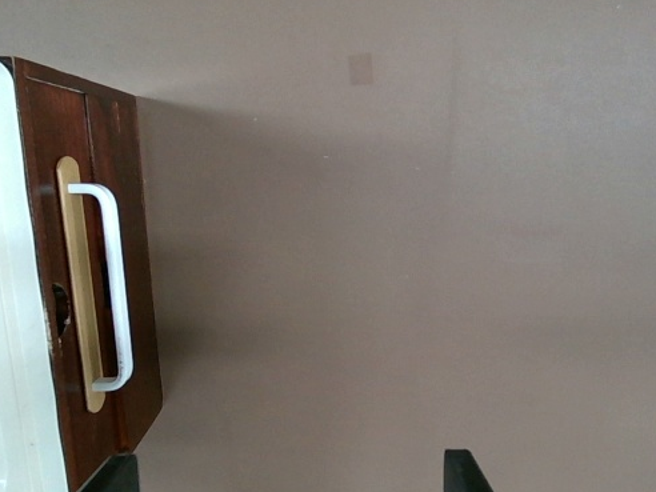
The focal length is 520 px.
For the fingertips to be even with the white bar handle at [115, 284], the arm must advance 25.0 centimetres.
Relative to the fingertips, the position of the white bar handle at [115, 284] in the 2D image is higher.
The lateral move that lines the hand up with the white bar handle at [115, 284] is 15.4 centimetres left.
